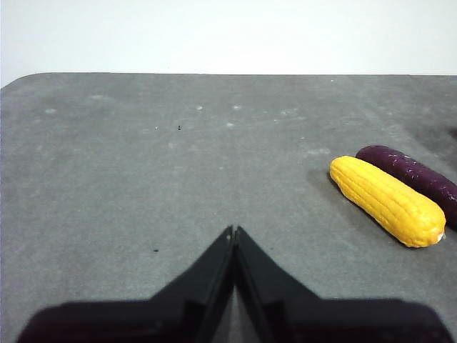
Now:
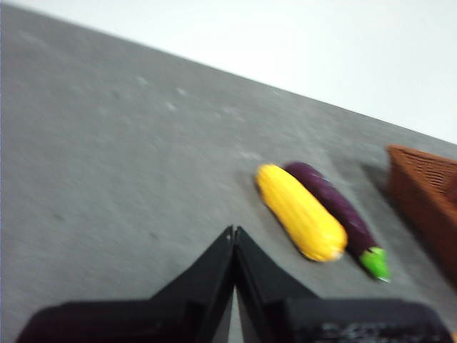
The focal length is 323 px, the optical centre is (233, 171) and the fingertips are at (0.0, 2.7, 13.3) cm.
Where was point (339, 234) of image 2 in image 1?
[436, 214]
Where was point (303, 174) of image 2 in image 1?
[379, 156]
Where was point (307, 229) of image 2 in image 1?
[397, 215]
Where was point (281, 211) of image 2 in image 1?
[365, 202]
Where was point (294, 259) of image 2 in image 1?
[391, 250]
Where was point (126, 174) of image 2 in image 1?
[201, 197]
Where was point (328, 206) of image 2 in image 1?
[417, 185]
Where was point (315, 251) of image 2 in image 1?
[414, 237]
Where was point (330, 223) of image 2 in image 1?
[422, 203]
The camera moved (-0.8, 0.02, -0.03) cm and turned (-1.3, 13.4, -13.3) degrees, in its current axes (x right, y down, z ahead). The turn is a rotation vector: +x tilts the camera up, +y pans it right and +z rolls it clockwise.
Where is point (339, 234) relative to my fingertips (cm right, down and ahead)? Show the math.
Match in image 1: (436, 214)
Lens distortion: small
Without the rotation = (436, 214) rotated by (1.3, -13.4, 13.3) degrees = (330, 235)
Parallax in x = 330 - 339 = -9 px, too small to triangulate
Depth by eye ≈ 30.4 cm
Right of the camera = (x - centre x) × depth / focal length = (339 - 233) × 30.4 / 323 = 10.0 cm
Down from the camera = (y - centre y) × depth / focal length = (234 - 171) × 30.4 / 323 = 5.9 cm
From the fingertips = (right, down, depth) - fingertips = (10.0, 5.9, 30.4) - (0.0, 2.7, 13.3) = (10.0, 3.2, 17.1) cm
Would closing now pinch that exact spot? no
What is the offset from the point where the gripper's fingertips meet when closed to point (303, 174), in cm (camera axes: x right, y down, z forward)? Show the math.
Match in image 1: (379, 156)
Lens distortion: small
Without the rotation = (379, 156) rotated by (1.3, -13.4, 13.3) degrees = (296, 173)
Parallax in x = 296 - 303 = -7 px, too small to triangulate
Depth by eye ≈ 38.4 cm
Right of the camera ≈ 8.3 cm
Down from the camera ≈ 0.2 cm
From the fingertips = (right, down, depth) - fingertips = (8.3, 0.2, 38.4) - (0.0, 2.7, 13.3) = (8.3, -2.5, 25.1) cm
Would closing now pinch that exact spot? no
